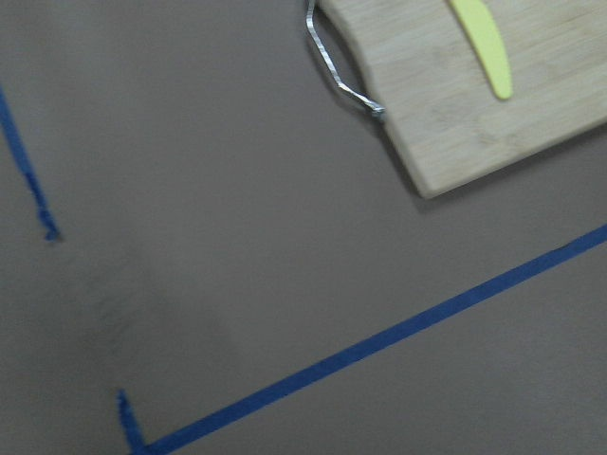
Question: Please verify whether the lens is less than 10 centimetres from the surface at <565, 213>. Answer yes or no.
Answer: no

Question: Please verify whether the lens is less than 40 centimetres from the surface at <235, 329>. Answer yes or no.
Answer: yes

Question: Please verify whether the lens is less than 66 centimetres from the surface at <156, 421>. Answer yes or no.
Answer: yes

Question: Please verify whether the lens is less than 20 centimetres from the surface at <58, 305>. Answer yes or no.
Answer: no

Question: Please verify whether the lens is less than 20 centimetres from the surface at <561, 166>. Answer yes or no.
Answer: no

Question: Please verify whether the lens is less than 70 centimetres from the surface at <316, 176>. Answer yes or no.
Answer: yes

